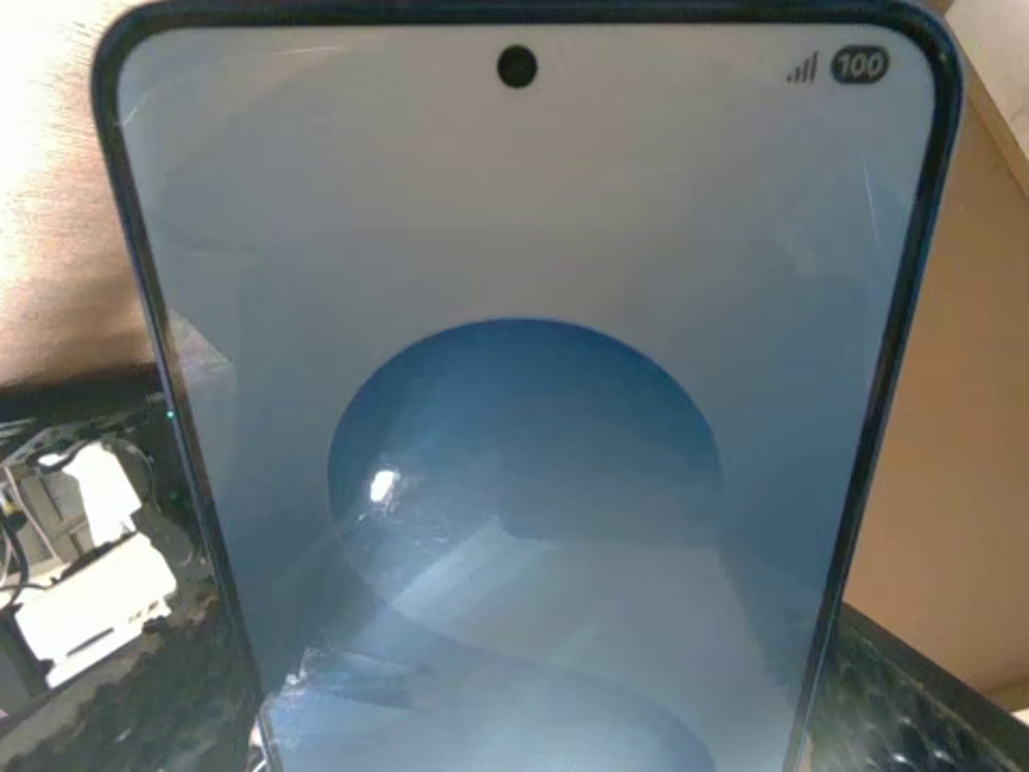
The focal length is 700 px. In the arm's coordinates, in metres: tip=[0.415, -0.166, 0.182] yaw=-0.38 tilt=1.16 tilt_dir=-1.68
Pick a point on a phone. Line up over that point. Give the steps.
Phone: pixel (530, 228)
Where the gripper would land: (536, 633)
Offset right in the picture ≈ 0.024 m
Offset up in the picture ≈ 0.029 m
Picture right, in the arm's axes = (cos(yaw), sin(yaw)) = (cos(-0.38), sin(-0.38)) = (0.929, -0.371)
Picture up, in the arm's axes = (-sin(yaw), cos(yaw)) = (0.371, 0.929)
Move = offset right × picture right + offset up × picture up = 0.024 × (0.929, -0.371) + 0.029 × (0.371, 0.929) = (0.033, 0.018) m
New position = tip + move = (0.415, -0.166) + (0.033, 0.018) = (0.448, -0.148) m
Length of the move = √(0.033² + 0.018²) = 0.038 m
Lined up before moving (within 0.02 m)? 0.038 ≥ 0.02, so no
